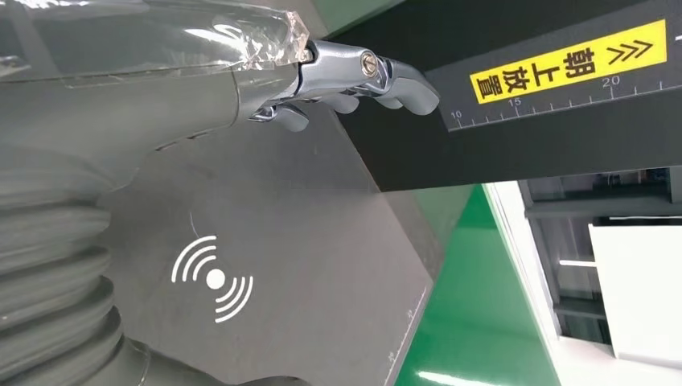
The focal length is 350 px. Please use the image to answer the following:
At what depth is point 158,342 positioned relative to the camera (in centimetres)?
18.1

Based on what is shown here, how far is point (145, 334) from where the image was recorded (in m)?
0.176
